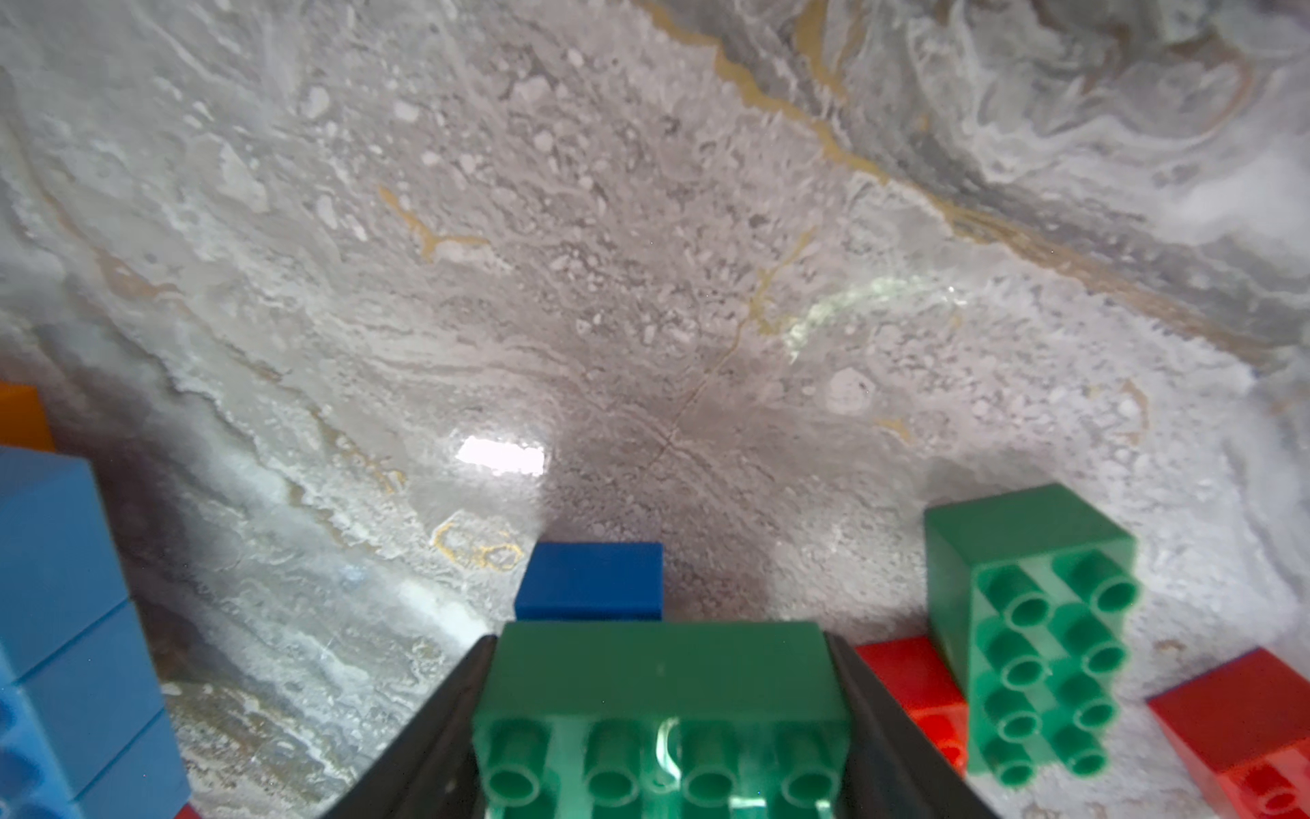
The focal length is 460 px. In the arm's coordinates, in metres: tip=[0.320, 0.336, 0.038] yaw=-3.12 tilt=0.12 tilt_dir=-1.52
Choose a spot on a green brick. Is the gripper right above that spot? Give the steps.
Green brick: at (660, 701)
Where the gripper would land: (658, 663)
Error right in the image ≈ 0.000 m
Error up in the image ≈ 0.009 m (measured in the arm's xy plane; from this camera angle, the point appears below the landing spot)
Image right, in the arm's axes = (cos(yaw), sin(yaw)) = (cos(-3.12), sin(-3.12)) = (-1.000, -0.022)
Image up, in the arm's axes = (-sin(yaw), cos(yaw)) = (0.022, -1.000)
Move = error right × image right + error up × image up = 0.000 × (-1.000, -0.022) + 0.009 × (0.022, -1.000) = (0.000, -0.009) m
Target = tip + move = (0.320, 0.336) + (0.000, -0.009) = (0.320, 0.327) m
Length of the move = √(0.000² + (-0.009)²) = 0.009 m
Lined up (within 0.02 m)? 0.009 < 0.02, so yes
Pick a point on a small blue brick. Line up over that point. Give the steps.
Small blue brick: at (588, 581)
Where the gripper would land: (658, 663)
Error right in the image ≈ -0.016 m
Error up in the image ≈ 0.010 m
Image right, in the arm's axes = (cos(yaw), sin(yaw)) = (cos(-3.12), sin(-3.12)) = (-1.000, -0.022)
Image up, in the arm's axes = (-sin(yaw), cos(yaw)) = (0.022, -1.000)
Move = error right × image right + error up × image up = -0.016 × (-1.000, -0.022) + 0.010 × (0.022, -1.000) = (0.016, -0.010) m
Target = tip + move = (0.320, 0.336) + (0.016, -0.010) = (0.336, 0.326) m
Length of the move = √(0.016² + (-0.010)²) = 0.019 m
Lined up before the move (within 0.02 m)? 0.019 < 0.02, so yes
